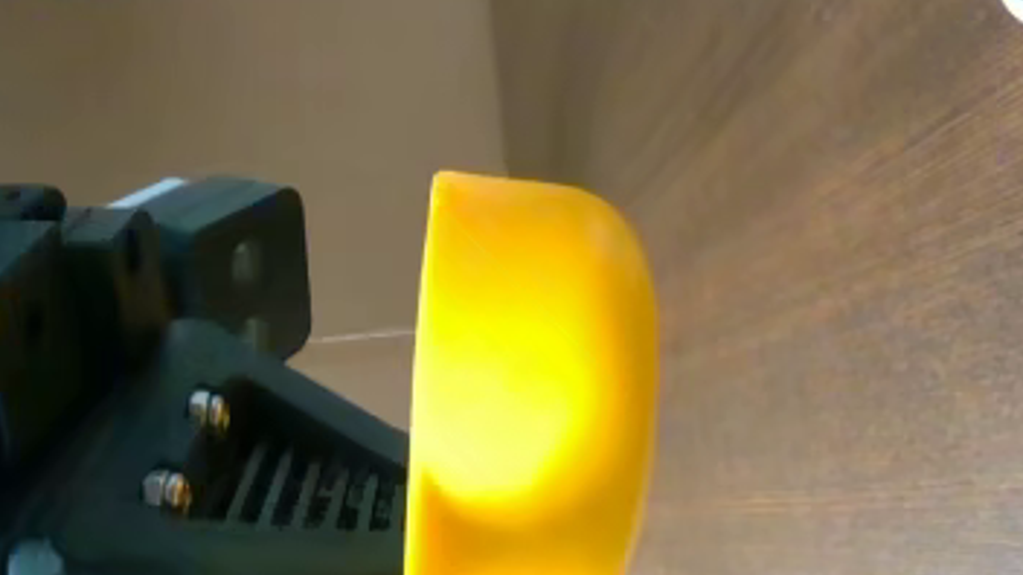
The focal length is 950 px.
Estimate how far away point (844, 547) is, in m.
0.339
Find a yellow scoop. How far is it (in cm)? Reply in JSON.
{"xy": [539, 312], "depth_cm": 10.2}
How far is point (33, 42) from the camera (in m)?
0.986
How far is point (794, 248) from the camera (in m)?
0.357
